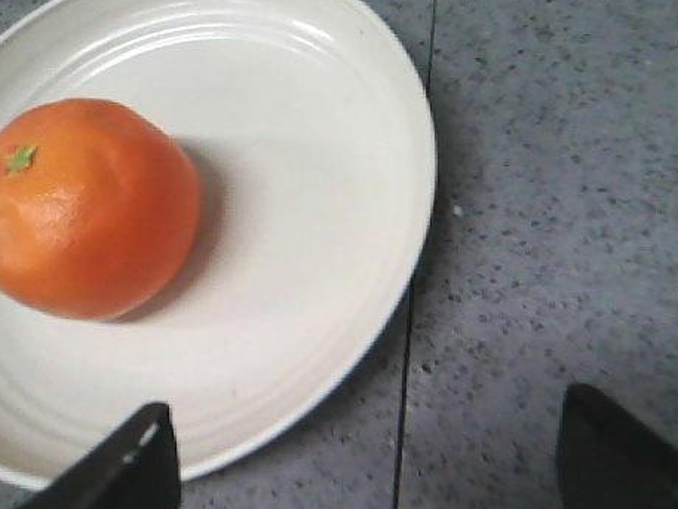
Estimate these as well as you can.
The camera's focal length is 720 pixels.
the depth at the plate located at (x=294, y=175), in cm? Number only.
26.4
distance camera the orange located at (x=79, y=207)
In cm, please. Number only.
21.4
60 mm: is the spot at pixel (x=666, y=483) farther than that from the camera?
yep
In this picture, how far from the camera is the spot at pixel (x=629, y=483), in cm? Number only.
8.9
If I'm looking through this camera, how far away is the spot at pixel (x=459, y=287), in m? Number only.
0.232
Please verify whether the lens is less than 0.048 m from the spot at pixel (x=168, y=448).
nope
